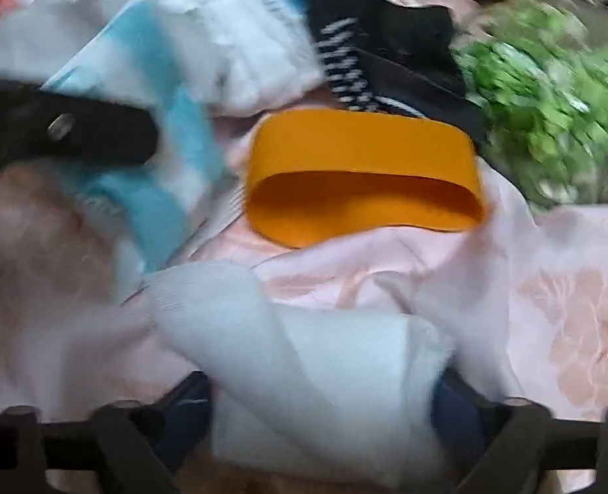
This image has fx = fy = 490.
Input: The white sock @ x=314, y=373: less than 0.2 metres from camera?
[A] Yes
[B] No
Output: [A]
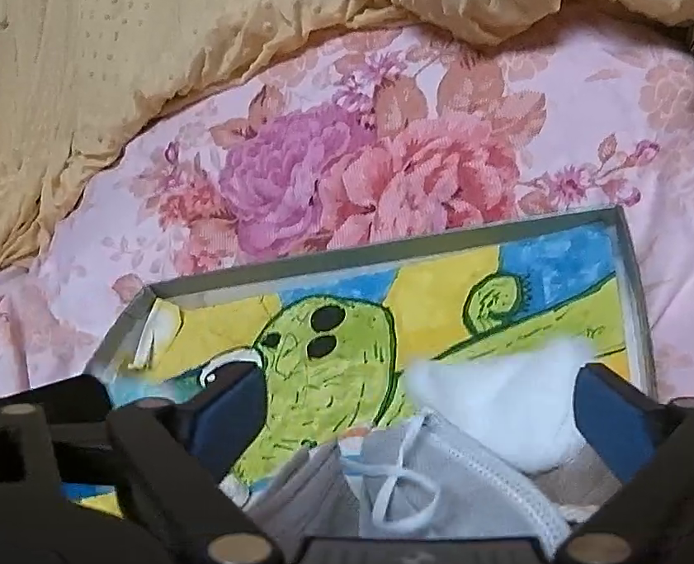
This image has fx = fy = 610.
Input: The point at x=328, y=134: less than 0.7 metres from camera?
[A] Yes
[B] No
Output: [A]
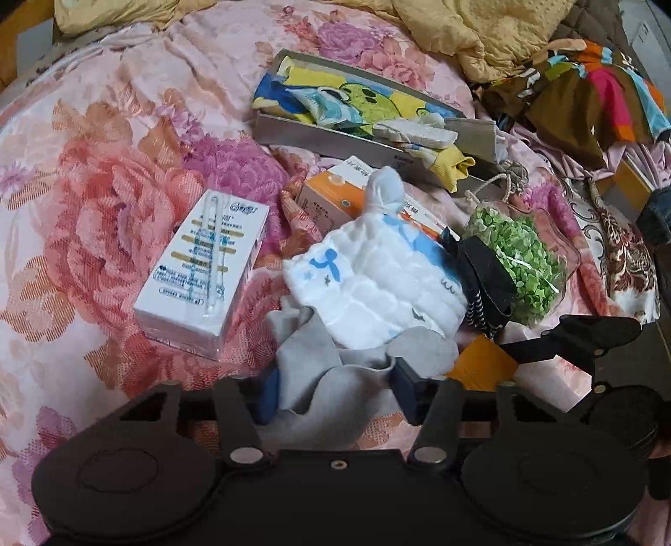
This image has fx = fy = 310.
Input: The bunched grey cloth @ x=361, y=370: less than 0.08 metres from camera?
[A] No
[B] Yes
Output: [A]
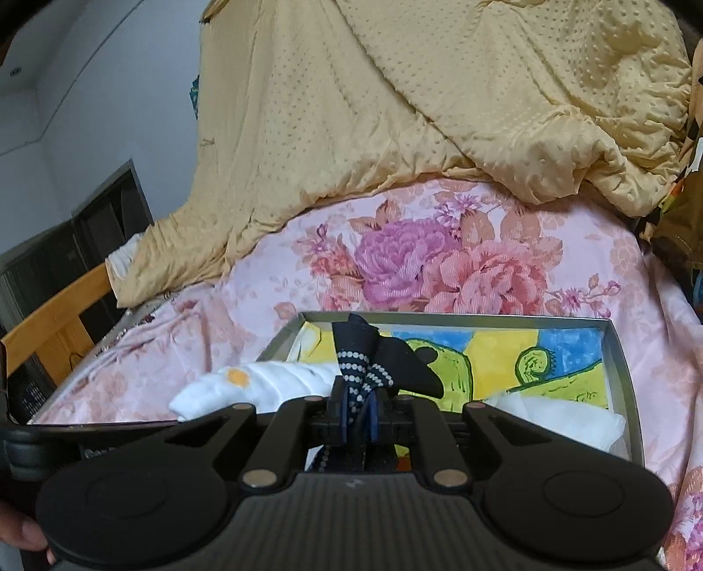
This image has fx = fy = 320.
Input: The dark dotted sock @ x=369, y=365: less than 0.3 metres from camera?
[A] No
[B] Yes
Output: [B]
